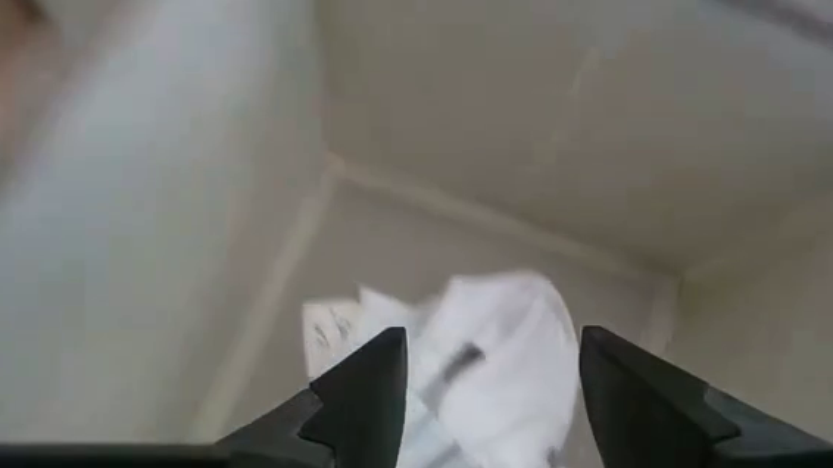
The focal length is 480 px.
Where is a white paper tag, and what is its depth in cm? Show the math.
Location: (328, 315)
Edges: (303, 340), (352, 337)
Span in pixels = √((352 − 303)² + (340 − 337)²) = 49 px
Real span ≈ 3.1 cm
Distance = focal length × real span / span in pixels = 480 × 3.1 / 49 = 30.4 cm
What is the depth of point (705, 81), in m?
0.217
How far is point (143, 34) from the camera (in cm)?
14.3
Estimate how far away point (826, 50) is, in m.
0.190
